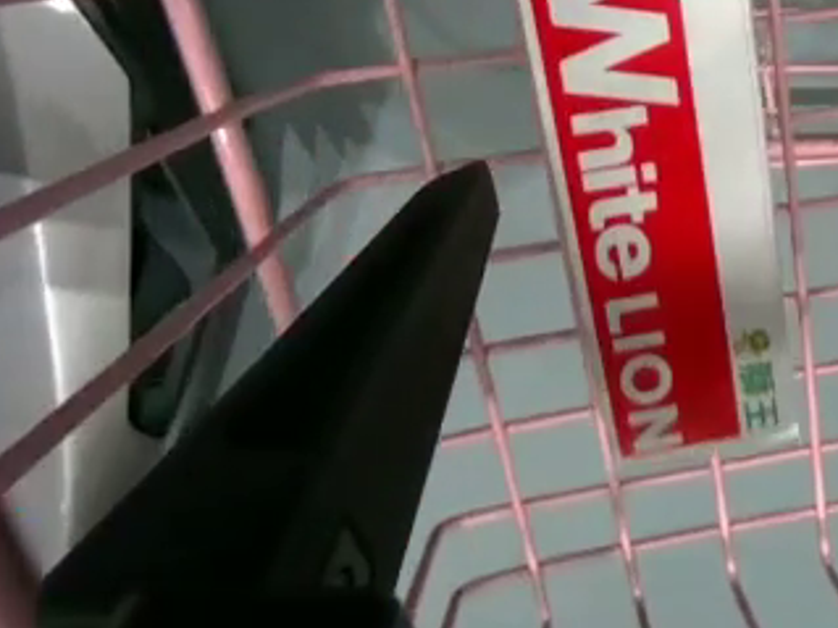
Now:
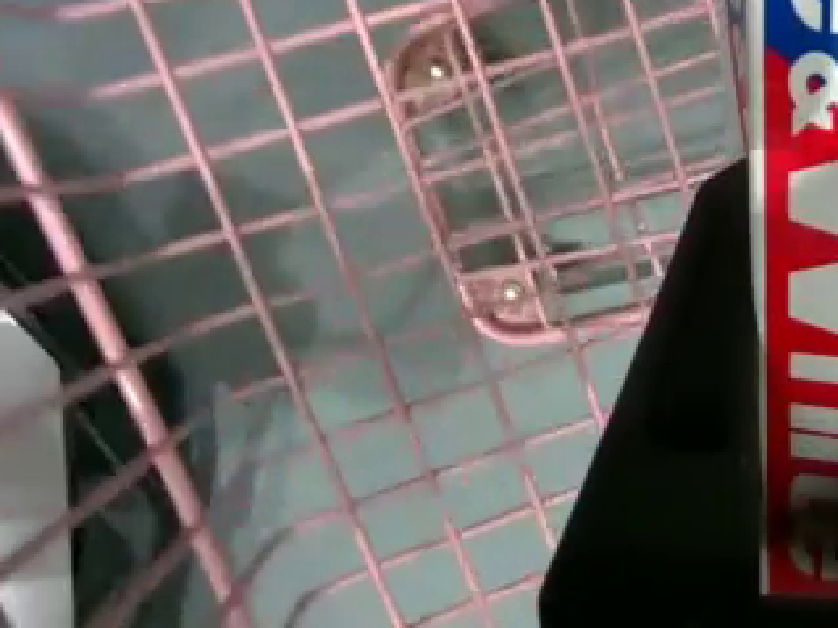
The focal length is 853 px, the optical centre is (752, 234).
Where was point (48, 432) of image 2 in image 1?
[116, 145]
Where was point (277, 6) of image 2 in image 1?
out of view
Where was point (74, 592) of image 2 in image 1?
[131, 313]
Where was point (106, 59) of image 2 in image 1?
out of view
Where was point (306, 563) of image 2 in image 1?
hidden
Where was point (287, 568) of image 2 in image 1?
hidden
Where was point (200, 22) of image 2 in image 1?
out of view
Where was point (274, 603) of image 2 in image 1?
hidden
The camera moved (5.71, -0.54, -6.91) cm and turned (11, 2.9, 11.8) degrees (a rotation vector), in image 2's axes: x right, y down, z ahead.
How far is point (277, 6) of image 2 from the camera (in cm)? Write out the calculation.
Match in image 1: out of view, so can't triangulate
Estimated depth ≈ 78.7 cm
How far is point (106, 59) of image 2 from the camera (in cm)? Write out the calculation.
Match in image 1: out of view, so can't triangulate
Estimated depth ≈ 75.0 cm
